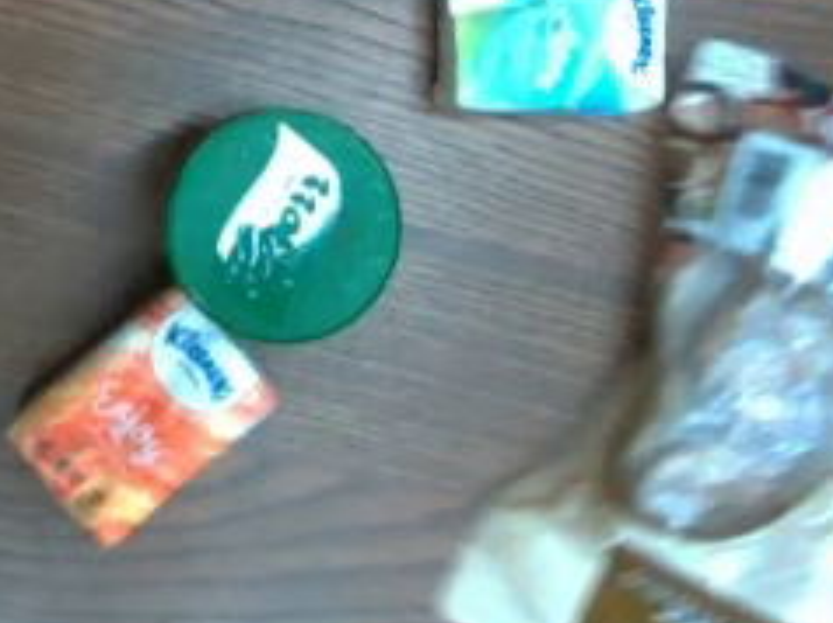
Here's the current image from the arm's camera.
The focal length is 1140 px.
0.1 m of clearance, enough for the green-lidded can @ <285, 222>? Answer yes or no. yes
How far away from the viewer does the green-lidded can @ <285, 222> sit? Round it. 0.31 m
